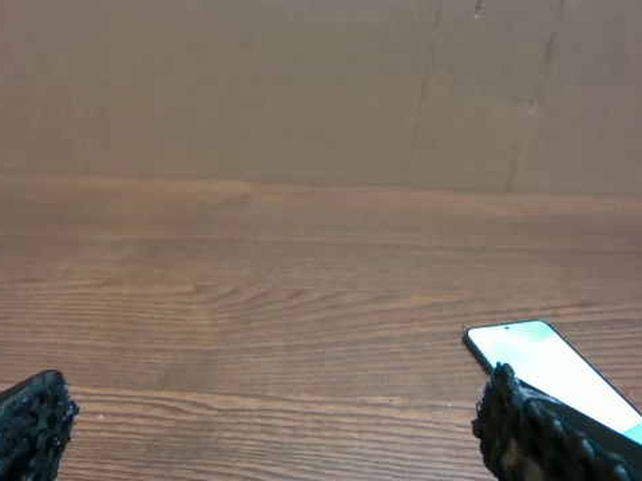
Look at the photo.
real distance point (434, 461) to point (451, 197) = 40.5 cm
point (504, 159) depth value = 62.0 cm
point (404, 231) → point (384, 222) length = 2.9 cm
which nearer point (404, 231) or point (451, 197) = point (404, 231)
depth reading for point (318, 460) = 25.8 cm
